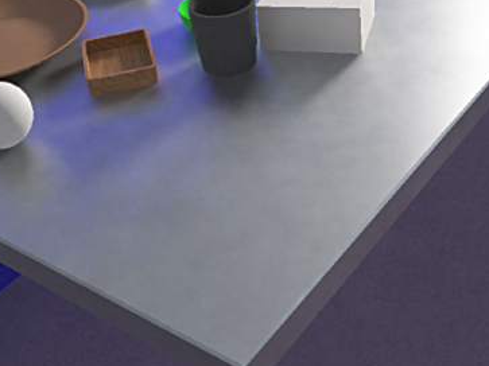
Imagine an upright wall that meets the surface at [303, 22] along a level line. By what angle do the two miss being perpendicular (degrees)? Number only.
90
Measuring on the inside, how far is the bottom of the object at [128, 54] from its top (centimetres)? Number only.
1.5
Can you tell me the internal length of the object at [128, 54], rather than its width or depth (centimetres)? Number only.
7.5
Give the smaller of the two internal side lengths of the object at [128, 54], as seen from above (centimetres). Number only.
5.9
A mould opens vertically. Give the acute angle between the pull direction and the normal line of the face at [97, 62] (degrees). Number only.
0
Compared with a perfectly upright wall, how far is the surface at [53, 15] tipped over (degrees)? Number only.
68
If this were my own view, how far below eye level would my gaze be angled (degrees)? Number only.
38
